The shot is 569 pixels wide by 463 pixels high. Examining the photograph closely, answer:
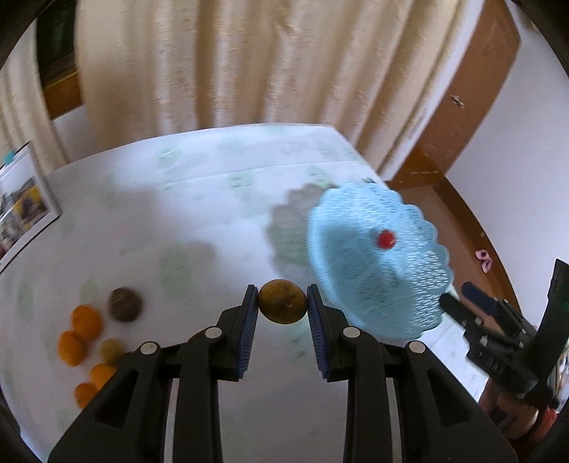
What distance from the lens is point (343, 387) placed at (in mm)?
188

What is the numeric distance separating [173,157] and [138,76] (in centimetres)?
29.8

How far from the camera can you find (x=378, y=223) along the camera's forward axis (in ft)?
1.012

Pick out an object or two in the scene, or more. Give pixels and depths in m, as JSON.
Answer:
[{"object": "pale blue lattice basket", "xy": [420, 285], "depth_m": 0.257}, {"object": "dark brown fruit", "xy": [125, 305], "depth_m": 0.174}, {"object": "single red fruit", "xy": [386, 239], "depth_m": 0.284}, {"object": "round brown-green fruit", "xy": [282, 302], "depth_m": 0.110}, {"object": "white patterned tablecloth", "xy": [199, 221], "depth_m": 0.268}]

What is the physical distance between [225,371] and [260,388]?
156 mm

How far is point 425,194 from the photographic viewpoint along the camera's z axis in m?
1.776

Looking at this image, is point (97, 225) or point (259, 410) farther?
point (97, 225)

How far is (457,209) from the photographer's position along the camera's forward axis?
176.2 centimetres

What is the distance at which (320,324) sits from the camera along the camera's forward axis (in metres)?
0.085

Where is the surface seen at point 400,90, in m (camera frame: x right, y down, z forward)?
(0.436, -0.532, 0.586)

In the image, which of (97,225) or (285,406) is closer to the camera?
(285,406)

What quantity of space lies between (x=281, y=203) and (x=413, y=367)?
0.277 m

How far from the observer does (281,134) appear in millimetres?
411

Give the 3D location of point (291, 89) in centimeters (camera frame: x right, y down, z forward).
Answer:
(3.1, -48.1, 61.1)

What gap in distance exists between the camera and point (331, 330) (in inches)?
3.13

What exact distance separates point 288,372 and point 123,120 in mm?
677

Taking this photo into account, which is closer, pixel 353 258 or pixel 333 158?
pixel 353 258

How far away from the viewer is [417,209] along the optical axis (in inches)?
11.20
